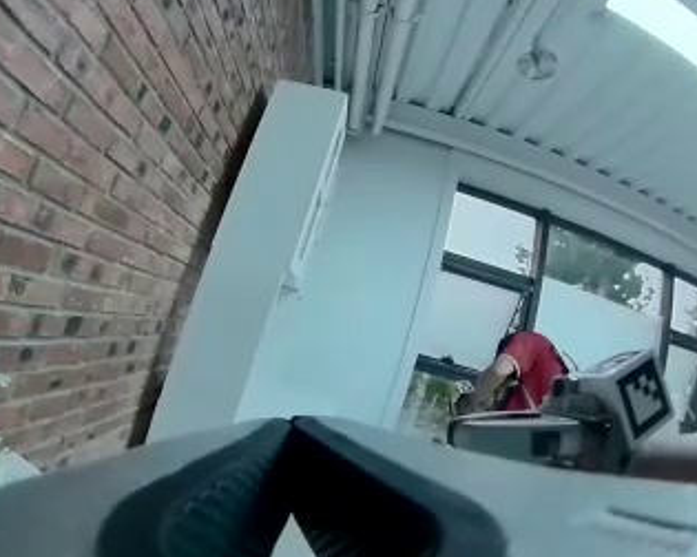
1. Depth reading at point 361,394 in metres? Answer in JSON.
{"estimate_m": 2.18}
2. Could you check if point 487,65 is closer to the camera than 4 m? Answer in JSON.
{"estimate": true}
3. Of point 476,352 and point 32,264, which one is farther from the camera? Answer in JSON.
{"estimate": "point 476,352"}
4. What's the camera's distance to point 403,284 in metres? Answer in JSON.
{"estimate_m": 2.32}
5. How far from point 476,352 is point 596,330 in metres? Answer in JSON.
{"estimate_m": 1.21}
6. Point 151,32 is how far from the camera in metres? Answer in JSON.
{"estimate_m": 0.46}
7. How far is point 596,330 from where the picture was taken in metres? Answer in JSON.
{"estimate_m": 2.73}
